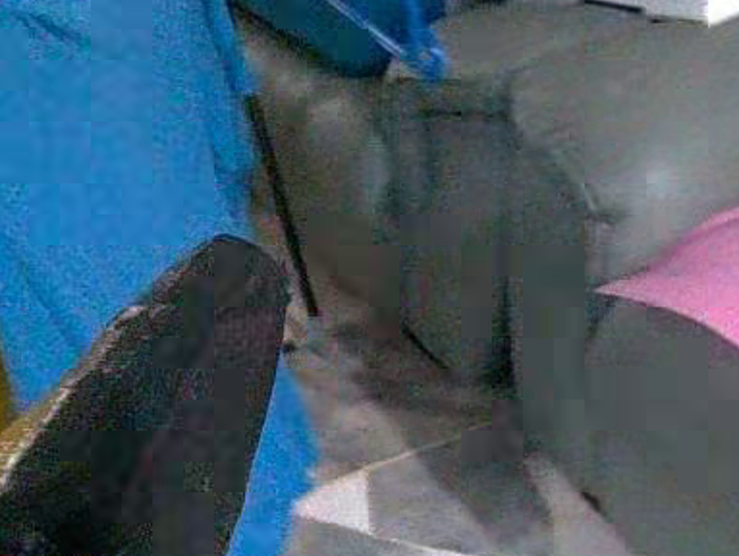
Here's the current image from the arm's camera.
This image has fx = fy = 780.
Q: Depth-wise, which is further back, the spot at (190, 10) or the spot at (462, 416)? Answer in a sentence.
A: Seen from the camera, of the spot at (190, 10) and the spot at (462, 416) the further one is the spot at (462, 416).
Q: Which one is closer up, the spot at (348, 143) or the spot at (37, 72)? Answer in a sentence.
A: Between the spot at (348, 143) and the spot at (37, 72), the lens is nearest to the spot at (37, 72).
Q: What's the camera depth reading for the spot at (438, 417)? Answer in a sentence.
A: The spot at (438, 417) sits 121.2 centimeters from the camera.
Q: The spot at (577, 147) or the spot at (701, 327), which one's closer? Answer in a sentence.
A: Between the spot at (701, 327) and the spot at (577, 147), the one that comes first in depth is the spot at (701, 327).
Q: I want to know how far the spot at (701, 327) is from the spot at (37, 72). Answer in a sentence.
A: The spot at (701, 327) and the spot at (37, 72) are 53.1 centimeters apart.
Q: In three-dimensional space, how far apart are the spot at (438, 417) and the spot at (462, 416)? Answer in a sentence.
A: A straight line from the spot at (438, 417) to the spot at (462, 416) would be 3.6 centimeters long.
